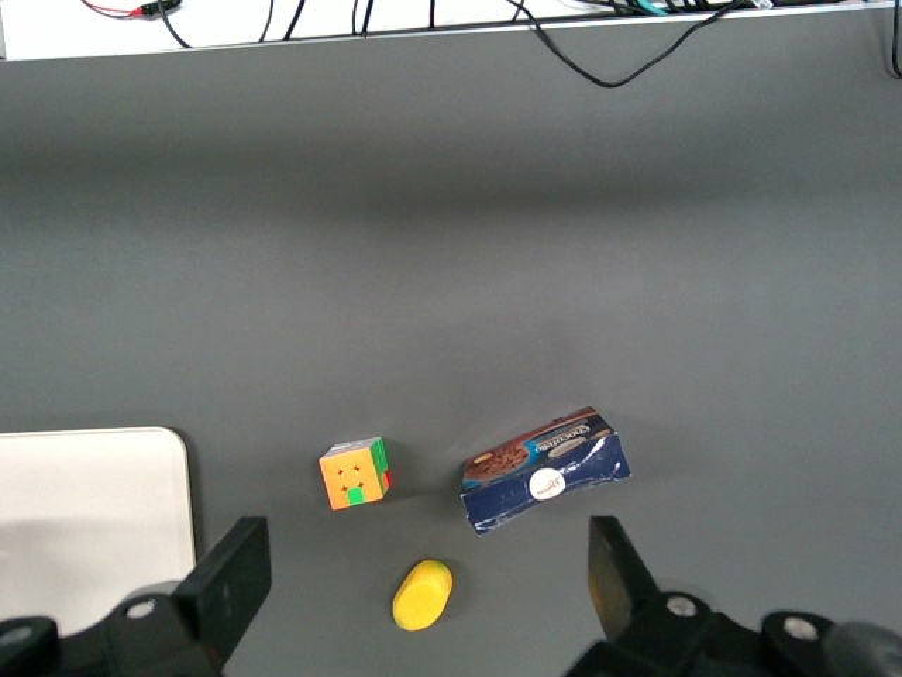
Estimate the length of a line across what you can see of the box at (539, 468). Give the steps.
Real size ≈ 15.5 cm
Opposite edges: (462, 499), (618, 437)
Apparent size = √((618 - 462)² + (499 - 437)²) = 168 px
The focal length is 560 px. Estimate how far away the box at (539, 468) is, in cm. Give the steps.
Distance = focal length · real size / apparent size = 560 · 15.5 / 168 = 51.7 cm
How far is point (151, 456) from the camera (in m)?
0.636
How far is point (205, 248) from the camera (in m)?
0.621
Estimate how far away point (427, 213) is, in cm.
61.3
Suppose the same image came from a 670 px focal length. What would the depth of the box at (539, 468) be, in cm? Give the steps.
Distance = focal length · real size / apparent size = 670 · 15.5 / 168 = 61.8 cm
